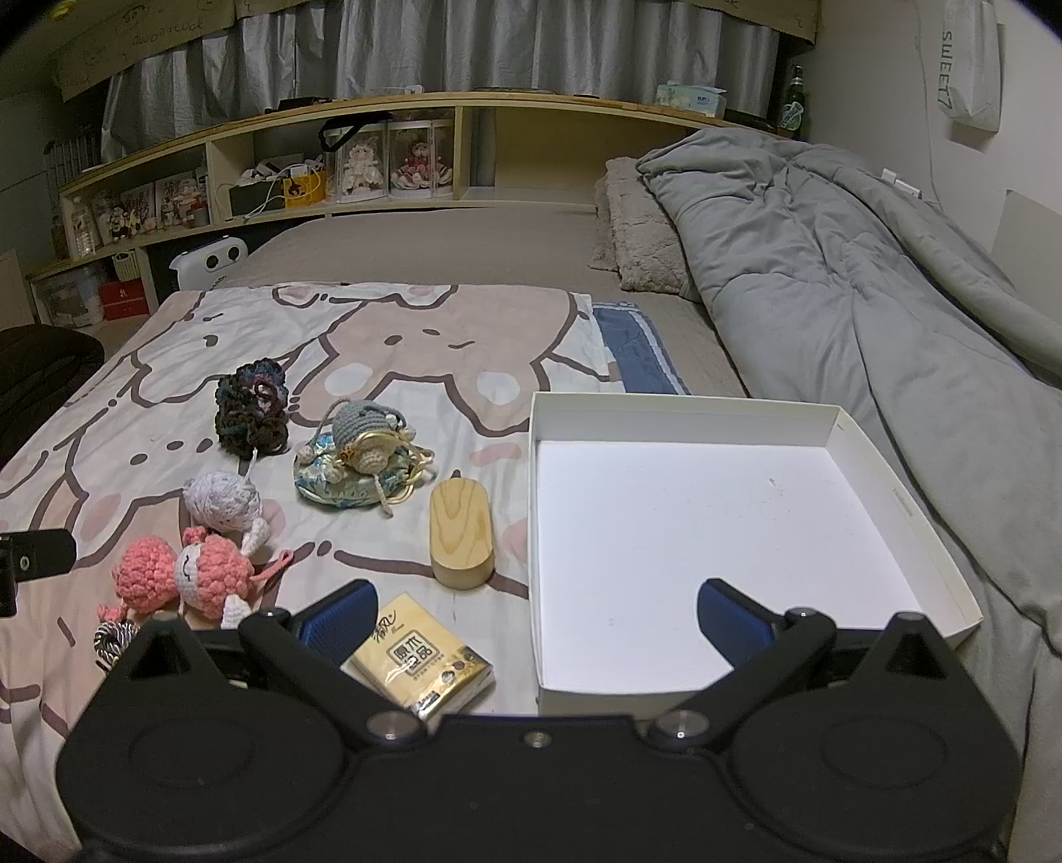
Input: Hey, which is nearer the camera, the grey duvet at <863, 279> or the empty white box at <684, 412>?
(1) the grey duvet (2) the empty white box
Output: 2
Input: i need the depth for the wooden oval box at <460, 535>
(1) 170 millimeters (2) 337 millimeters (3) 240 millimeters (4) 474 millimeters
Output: 2
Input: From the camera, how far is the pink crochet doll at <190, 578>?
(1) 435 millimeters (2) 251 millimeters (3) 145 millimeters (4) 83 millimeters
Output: 2
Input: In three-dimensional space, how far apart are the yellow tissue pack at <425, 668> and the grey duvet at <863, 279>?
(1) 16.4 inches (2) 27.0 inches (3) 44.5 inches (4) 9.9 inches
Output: 2
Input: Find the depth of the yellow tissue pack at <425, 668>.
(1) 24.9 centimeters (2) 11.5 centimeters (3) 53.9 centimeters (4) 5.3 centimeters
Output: 1
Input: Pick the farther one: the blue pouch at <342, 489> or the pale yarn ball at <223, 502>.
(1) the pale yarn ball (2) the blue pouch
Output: 2
